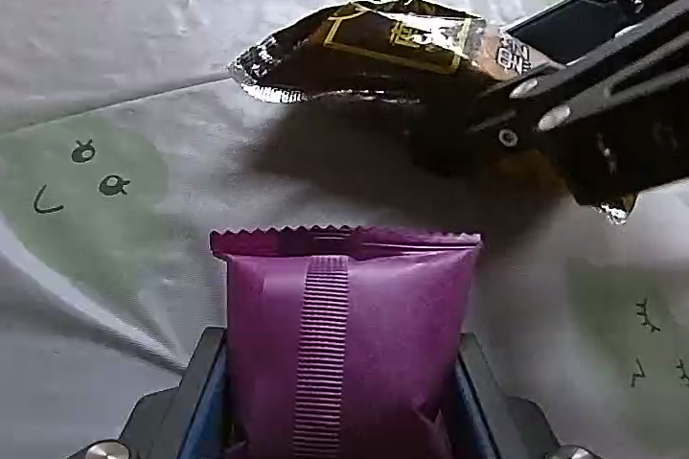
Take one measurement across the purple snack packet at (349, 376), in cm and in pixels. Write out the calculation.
True span ≈ 3.9 cm
Endpoints: (229, 371), (448, 381)
Span in pixels = √((448 - 229)² + (381 - 371)²) = 219 px
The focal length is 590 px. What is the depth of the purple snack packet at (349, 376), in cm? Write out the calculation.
Depth = focal length · true span / span in pixels = 590 · 3.9 / 219 = 10.5 cm
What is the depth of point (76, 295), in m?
0.13
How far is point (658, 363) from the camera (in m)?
0.14
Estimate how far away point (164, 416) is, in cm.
8.6
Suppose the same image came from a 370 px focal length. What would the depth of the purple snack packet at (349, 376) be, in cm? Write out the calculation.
Depth = focal length · true span / span in pixels = 370 · 3.9 / 219 = 6.6 cm
